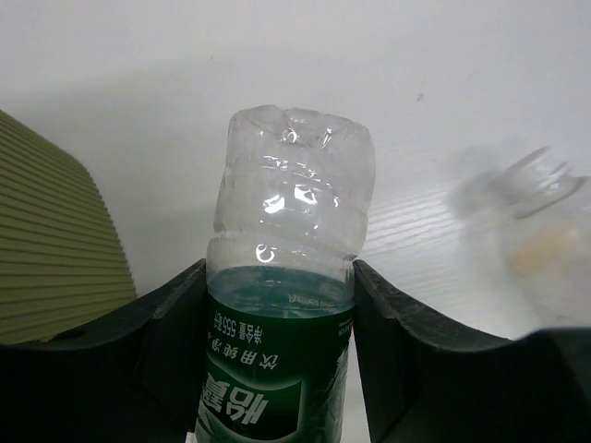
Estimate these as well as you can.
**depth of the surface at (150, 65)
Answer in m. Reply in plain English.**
The surface at (150, 65) lies at roughly 0.282 m from the camera.

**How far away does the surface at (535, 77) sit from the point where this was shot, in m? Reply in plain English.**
The depth of the surface at (535, 77) is 0.285 m.

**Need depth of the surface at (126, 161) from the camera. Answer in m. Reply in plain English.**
Relative to the camera, the surface at (126, 161) sits at a depth of 0.273 m.

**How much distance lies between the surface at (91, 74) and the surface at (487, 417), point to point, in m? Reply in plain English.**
The 3D distance between the surface at (91, 74) and the surface at (487, 417) comes to 0.332 m.

